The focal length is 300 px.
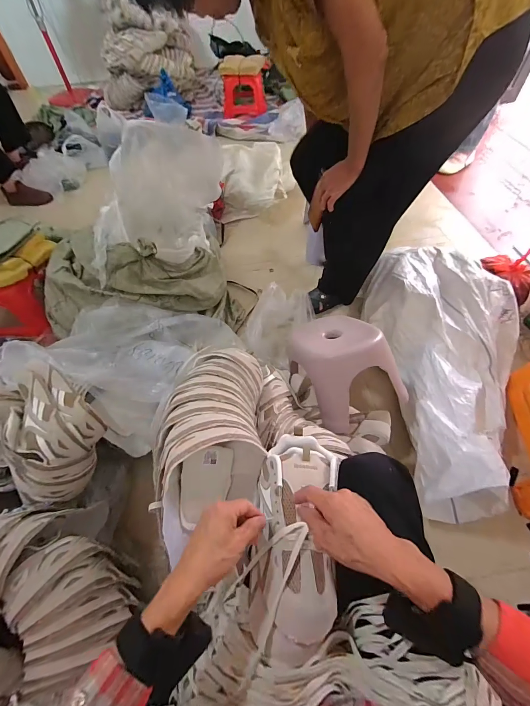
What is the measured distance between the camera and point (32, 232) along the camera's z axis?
3.548 feet

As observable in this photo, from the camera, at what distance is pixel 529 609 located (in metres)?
0.695

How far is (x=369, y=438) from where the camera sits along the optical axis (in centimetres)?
75.3

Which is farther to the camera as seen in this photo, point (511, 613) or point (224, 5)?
point (224, 5)

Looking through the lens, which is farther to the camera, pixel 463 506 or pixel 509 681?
pixel 463 506

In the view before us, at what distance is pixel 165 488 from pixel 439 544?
72.4cm

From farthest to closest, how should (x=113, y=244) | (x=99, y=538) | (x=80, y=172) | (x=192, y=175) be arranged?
(x=80, y=172) → (x=192, y=175) → (x=113, y=244) → (x=99, y=538)

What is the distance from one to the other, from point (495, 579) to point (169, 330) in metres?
1.063

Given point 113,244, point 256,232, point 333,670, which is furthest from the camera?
point 256,232

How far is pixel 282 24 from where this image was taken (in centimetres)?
53.3

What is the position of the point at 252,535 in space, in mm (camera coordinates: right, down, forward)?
(-16, 222, 369)

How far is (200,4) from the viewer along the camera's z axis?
559 millimetres

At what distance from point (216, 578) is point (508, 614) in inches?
10.85

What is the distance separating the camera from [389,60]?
0.542m

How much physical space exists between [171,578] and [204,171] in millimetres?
1031

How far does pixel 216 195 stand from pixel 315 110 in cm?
48.5

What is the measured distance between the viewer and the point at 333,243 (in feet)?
3.251

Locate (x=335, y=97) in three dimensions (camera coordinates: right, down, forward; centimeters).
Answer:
(14.8, -53.6, 63.5)

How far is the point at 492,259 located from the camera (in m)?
1.168

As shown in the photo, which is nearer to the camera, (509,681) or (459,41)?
(509,681)

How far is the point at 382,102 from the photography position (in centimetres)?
59.0

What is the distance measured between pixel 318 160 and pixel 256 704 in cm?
106.8

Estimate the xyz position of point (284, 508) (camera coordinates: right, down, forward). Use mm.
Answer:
(27, 214, 416)
